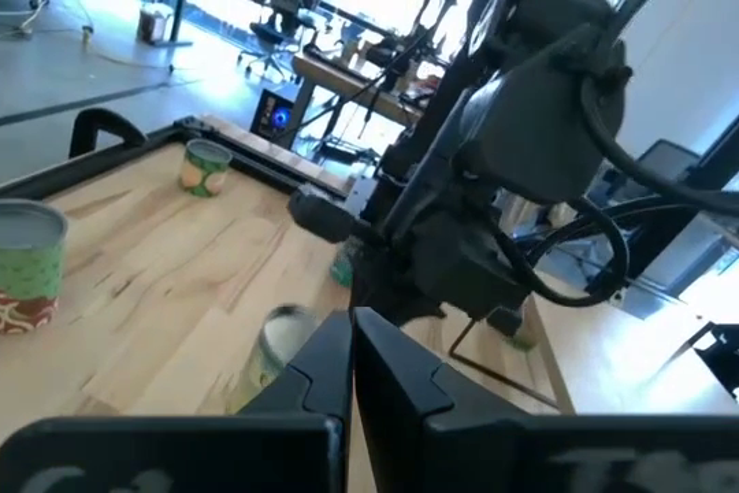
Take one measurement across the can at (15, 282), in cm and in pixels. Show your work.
True span ≈ 10.4 cm
Opposite edges: (15, 199), (15, 332)
Apparent span = 332 - 199 = 133 px
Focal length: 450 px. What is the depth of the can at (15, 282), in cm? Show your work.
Depth = focal length · true span / apparent span = 450 · 10.4 / 133 = 35.2 cm
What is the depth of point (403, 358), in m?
0.077
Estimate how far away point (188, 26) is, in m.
4.682
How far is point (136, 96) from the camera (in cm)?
320.6
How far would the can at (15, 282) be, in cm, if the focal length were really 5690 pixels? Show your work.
Depth = focal length · true span / apparent span = 5690 · 10.4 / 133 = 444.9 cm
